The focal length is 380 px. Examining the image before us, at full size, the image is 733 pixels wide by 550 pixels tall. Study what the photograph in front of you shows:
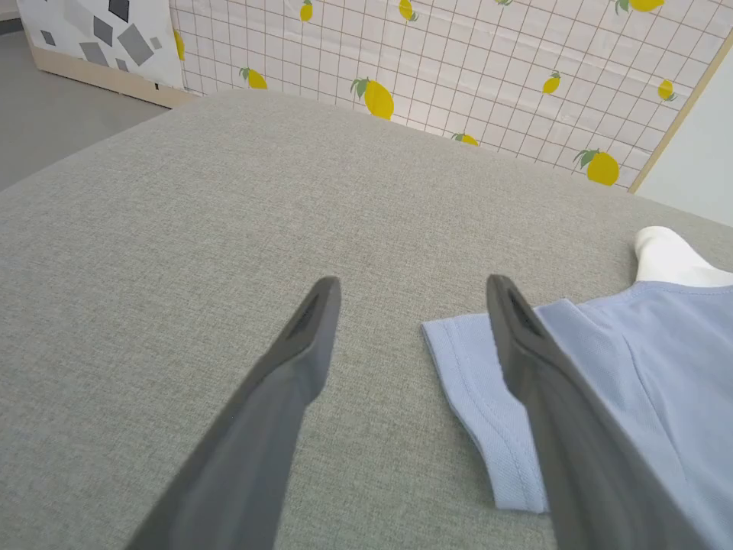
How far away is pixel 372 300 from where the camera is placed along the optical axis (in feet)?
0.753

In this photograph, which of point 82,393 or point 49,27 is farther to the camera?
point 49,27

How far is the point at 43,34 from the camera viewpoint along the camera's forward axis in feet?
3.608

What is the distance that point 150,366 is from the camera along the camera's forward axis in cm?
19.3

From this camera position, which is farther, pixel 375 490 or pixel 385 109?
pixel 385 109

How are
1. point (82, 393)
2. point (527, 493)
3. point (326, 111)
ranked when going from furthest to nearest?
point (326, 111) > point (82, 393) > point (527, 493)

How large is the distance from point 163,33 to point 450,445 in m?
1.219

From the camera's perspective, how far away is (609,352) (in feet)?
0.668

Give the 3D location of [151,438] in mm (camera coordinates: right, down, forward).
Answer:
(-95, 72, 173)

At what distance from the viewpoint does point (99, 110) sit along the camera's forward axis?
109.3cm

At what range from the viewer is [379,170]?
13.37 inches

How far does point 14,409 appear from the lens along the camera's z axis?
0.175 meters

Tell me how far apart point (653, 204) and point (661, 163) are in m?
0.778

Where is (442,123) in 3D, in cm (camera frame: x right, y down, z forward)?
(19.0, -38.1, 90.5)

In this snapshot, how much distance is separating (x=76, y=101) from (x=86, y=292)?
1.240 metres

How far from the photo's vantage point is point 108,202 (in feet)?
0.892

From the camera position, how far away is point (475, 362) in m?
0.199

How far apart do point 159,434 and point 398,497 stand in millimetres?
110

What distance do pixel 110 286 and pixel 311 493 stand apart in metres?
0.160

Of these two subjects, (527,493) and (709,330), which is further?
(709,330)

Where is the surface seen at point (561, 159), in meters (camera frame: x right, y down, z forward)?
(0.478, -0.285, 0.864)

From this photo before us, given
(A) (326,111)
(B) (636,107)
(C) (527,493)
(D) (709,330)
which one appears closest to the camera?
(C) (527,493)
